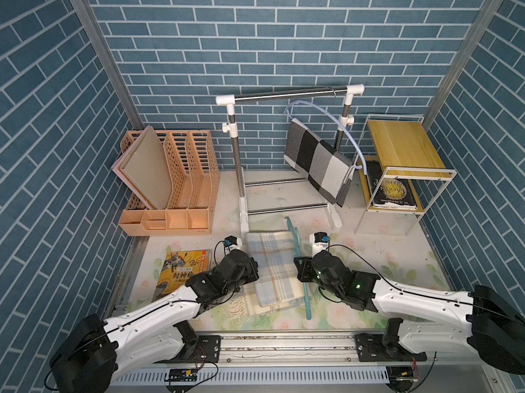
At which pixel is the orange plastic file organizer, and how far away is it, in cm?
(193, 183), 104.2 cm
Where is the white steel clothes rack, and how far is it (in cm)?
(243, 210), 103.2 cm
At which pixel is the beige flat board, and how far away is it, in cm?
(147, 173), 103.6 cm
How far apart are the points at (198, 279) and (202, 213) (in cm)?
42.3
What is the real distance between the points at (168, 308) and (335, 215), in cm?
70.8
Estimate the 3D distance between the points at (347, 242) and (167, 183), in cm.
76.8
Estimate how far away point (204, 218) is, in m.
1.009
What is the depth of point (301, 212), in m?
1.076
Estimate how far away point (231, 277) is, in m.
0.633
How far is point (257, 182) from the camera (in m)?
1.175
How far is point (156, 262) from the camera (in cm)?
94.0
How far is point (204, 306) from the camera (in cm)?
57.9
